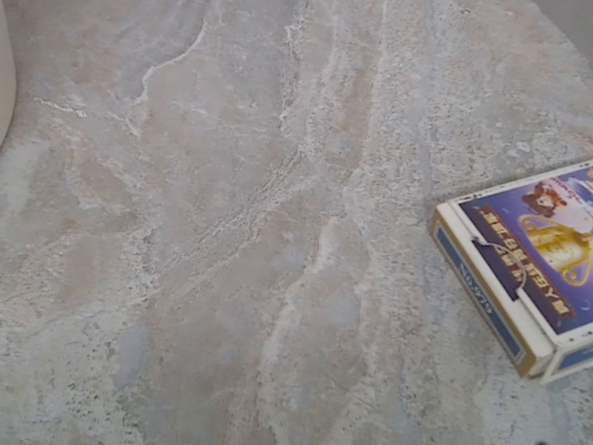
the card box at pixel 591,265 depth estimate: 209 mm
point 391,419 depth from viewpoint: 184 mm
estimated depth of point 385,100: 273 mm
